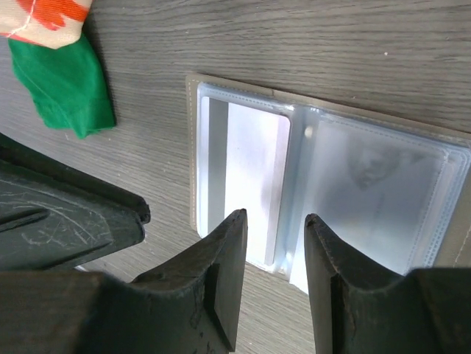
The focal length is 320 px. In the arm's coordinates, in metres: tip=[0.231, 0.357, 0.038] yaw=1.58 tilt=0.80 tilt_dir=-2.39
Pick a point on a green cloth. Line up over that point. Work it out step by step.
Green cloth: at (58, 73)
Going straight down, the gripper lands at: (301, 203)
Gap right in the image: about -0.191 m
Gap up in the image: about 0.067 m
Image right, in the arm's axes = (cos(yaw), sin(yaw)) = (cos(1.58), sin(1.58)) = (-0.009, 1.000)
Image up, in the arm's axes = (-sin(yaw), cos(yaw)) = (-1.000, -0.009)
Move = gap right * image right + gap up * image up = -0.191 * (-0.009, 1.000) + 0.067 * (-1.000, -0.009) = (-0.065, -0.192) m
Goal = tip + move = (0.231, 0.357) + (-0.065, -0.192) = (0.166, 0.165) m
Distance to move = sqrt((-0.065)^2 + (-0.192)^2) = 0.203 m
Lined up already (within 0.02 m)? 0.203 >= 0.02, so no
